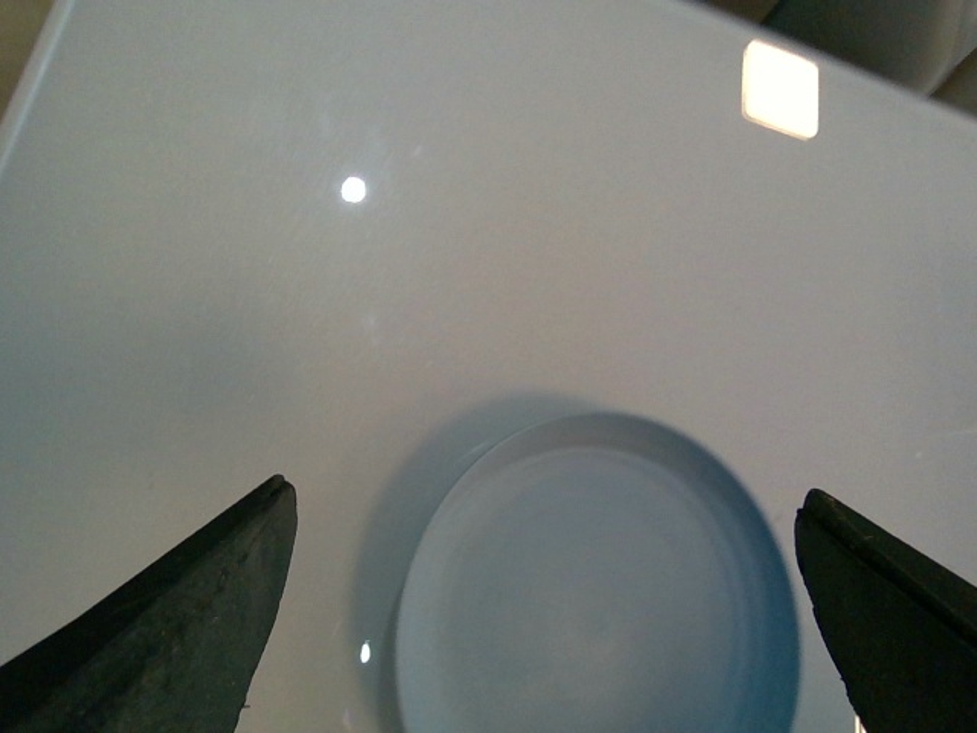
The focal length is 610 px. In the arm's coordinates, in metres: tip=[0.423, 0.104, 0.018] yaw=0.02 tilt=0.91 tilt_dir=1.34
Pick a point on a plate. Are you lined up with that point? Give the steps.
Plate: at (596, 581)
Spot straight below the gripper: (370, 560)
Error right in the image: about 0.109 m
Error up in the image: about -0.006 m
Image right, in the arm's axes = (cos(yaw), sin(yaw)) = (cos(0.02), sin(0.02)) = (1.000, 0.020)
Image up, in the arm's axes = (-sin(yaw), cos(yaw)) = (-0.020, 1.000)
Move = error right * image right + error up * image up = 0.109 * (1.000, 0.020) + (-0.006) * (-0.020, 1.000) = (0.109, -0.004) m
Target = tip + move = (0.423, 0.104) + (0.109, -0.004) = (0.532, 0.100) m
Distance to move = sqrt(0.109^2 + (-0.004)^2) = 0.109 m
Lined up (within 0.02 m)? 0.109 >= 0.02, so no
